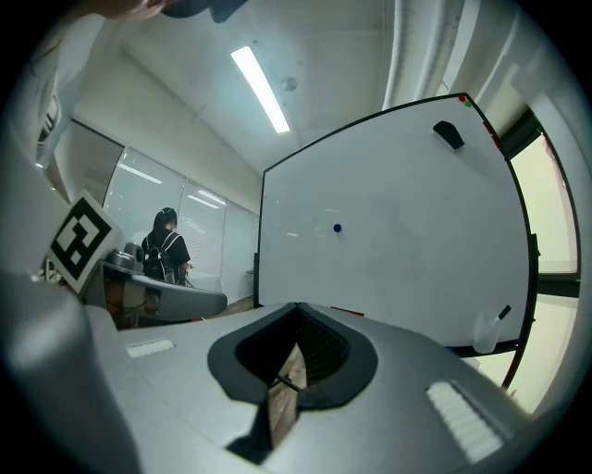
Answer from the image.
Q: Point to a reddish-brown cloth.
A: Not visible.
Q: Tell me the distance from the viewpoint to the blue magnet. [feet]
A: 1.7
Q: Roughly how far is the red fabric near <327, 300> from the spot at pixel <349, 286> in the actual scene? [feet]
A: Red fabric not visible.
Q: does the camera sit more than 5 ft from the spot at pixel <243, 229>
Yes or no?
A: Yes.
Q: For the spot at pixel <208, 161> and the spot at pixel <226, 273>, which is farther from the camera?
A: spot at pixel <226, 273>
